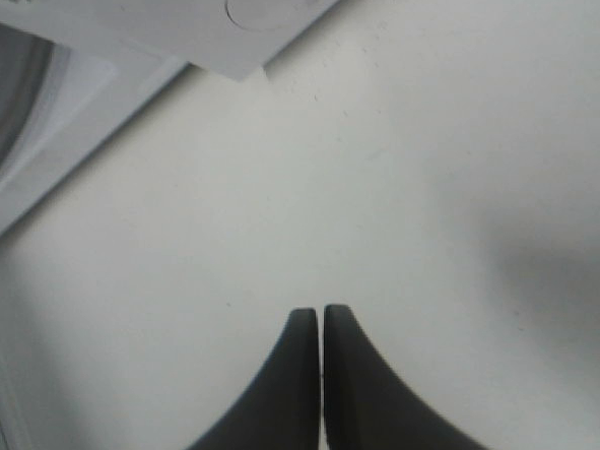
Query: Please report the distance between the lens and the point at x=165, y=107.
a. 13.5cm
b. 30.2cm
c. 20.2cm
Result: b
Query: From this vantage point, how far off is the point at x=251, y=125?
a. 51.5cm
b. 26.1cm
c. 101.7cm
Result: b
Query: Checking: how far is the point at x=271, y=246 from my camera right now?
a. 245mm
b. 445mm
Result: a
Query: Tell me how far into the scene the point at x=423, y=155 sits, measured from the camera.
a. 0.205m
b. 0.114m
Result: a
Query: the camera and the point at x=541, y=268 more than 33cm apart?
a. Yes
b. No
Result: b
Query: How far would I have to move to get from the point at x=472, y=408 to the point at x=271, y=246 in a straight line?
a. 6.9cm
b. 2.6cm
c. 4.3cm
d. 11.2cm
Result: d
